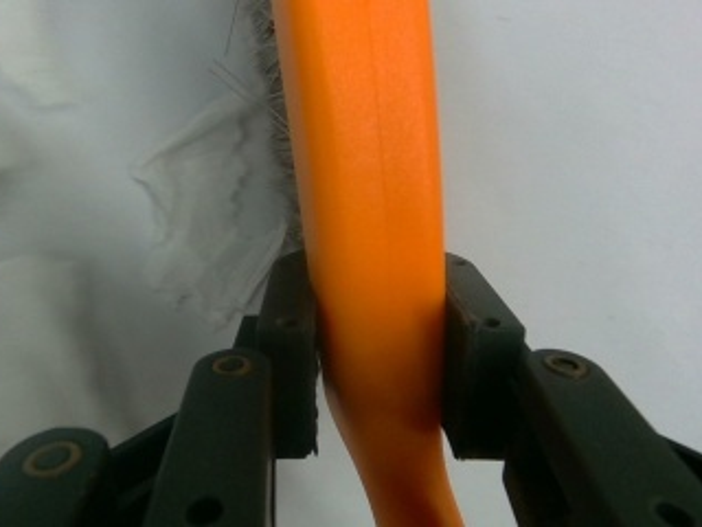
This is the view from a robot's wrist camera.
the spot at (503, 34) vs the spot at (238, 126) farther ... spot at (503, 34)
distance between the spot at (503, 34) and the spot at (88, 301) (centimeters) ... 15.6
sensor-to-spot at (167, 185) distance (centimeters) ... 13.1
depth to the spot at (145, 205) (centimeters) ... 12.9
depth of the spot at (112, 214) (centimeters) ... 12.7
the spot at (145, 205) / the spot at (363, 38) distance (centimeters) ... 8.5
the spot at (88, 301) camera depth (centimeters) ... 12.5
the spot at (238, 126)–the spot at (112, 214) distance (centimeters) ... 4.3
